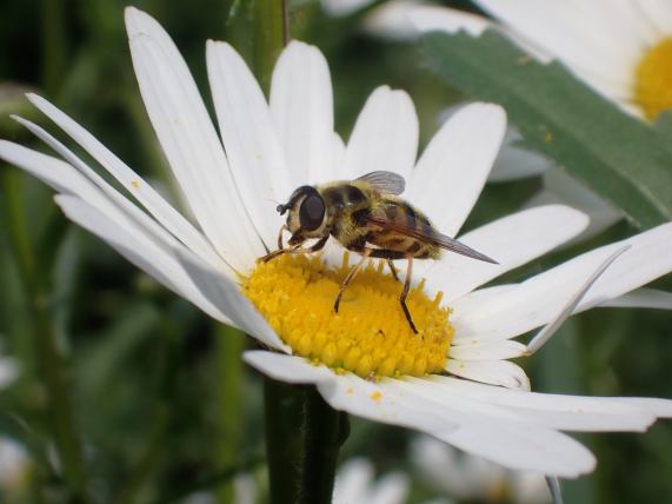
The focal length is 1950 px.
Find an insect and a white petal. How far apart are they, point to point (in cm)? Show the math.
Insect: pixel (366, 227), depth ≈ 14.4 cm
White petal: pixel (190, 139), depth ≈ 14.0 cm
Difference across the image ≈ 1.4 cm
Depth difference = 14.4 - 14.0 = 0.4 cm
Total distance = √(difference across the image² + depth difference²) = √(1.4² + 0.4²) = 1.5 cm
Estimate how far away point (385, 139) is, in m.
0.155
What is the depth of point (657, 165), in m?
0.151
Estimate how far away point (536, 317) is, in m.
0.140
